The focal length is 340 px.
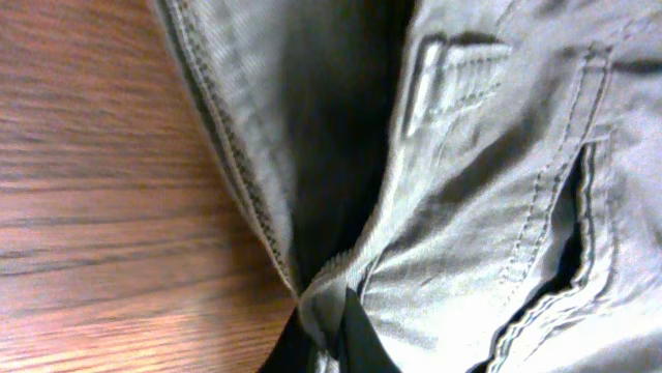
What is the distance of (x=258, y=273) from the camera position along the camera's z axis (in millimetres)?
92

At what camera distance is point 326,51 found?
0.077 meters

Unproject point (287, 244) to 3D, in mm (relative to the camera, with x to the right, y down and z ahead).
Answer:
(-12, 15, 89)

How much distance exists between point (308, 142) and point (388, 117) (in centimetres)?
2.3

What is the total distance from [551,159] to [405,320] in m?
0.080

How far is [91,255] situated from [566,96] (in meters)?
0.148

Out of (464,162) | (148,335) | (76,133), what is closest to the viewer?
(76,133)

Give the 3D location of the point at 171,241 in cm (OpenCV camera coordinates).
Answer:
(-3.8, 1.3, 7.8)

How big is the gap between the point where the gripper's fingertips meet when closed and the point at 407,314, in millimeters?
38

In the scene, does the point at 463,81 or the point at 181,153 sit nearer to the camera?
the point at 181,153

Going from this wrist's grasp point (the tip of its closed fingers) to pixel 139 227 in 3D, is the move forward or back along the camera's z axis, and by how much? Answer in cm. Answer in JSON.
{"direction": "back", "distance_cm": 2.1}

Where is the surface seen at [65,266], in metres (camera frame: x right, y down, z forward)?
(-0.056, 0.017, 0.070)

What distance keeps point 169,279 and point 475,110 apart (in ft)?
0.317

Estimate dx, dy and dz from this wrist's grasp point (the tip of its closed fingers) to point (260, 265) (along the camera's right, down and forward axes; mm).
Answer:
(-19, -12, -4)

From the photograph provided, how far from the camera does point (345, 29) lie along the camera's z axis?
0.077 metres

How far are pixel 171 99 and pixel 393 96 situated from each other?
0.174 ft

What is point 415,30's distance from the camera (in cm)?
8.3

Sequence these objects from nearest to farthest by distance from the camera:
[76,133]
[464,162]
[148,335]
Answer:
[76,133] < [148,335] < [464,162]

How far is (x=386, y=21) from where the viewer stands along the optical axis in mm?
81

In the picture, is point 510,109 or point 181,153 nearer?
point 181,153

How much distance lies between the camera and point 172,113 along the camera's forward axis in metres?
0.069

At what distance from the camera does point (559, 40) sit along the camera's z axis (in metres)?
0.108

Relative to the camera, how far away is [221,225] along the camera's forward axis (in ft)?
0.271

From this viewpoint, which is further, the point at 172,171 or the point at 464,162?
the point at 464,162

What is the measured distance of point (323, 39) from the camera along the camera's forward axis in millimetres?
76

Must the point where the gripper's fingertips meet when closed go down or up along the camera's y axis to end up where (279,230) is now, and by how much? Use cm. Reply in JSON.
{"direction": "up", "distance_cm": 2.3}
